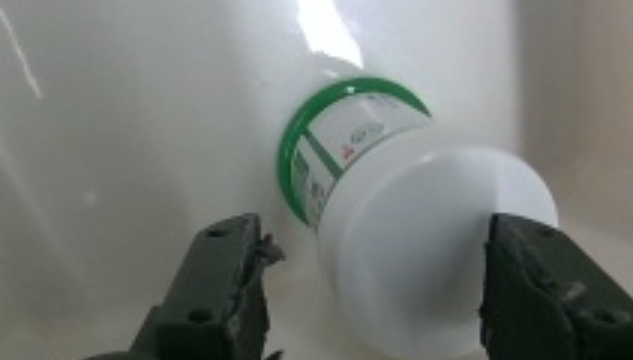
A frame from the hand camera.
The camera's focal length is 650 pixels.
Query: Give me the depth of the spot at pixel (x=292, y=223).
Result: Around 16.1cm
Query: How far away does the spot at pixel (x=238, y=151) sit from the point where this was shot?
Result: Around 15.2cm
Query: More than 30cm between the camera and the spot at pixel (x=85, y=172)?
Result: Nope
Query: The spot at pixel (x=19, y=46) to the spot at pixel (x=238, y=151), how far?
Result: Around 5.0cm
